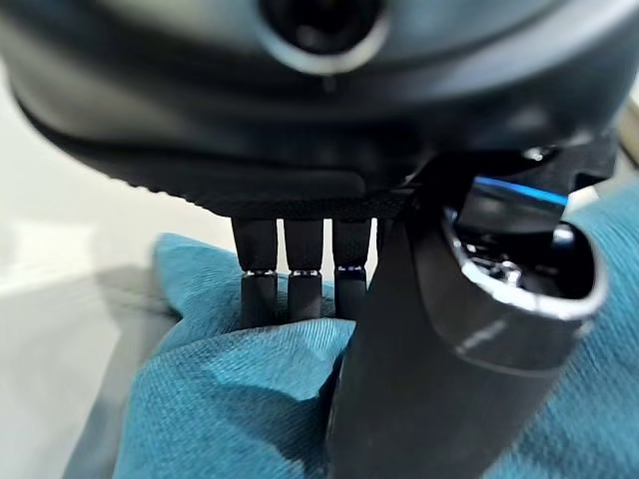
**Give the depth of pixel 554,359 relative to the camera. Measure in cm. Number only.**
5.2

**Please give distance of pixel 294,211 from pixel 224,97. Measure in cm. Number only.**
4.1

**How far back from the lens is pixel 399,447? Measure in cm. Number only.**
6.7

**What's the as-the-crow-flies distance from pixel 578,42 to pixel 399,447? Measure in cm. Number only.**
8.0

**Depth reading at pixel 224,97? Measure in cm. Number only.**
4.7

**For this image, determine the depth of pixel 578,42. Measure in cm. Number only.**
4.2

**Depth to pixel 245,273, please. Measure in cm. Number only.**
13.5

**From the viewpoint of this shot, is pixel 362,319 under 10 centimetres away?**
Yep

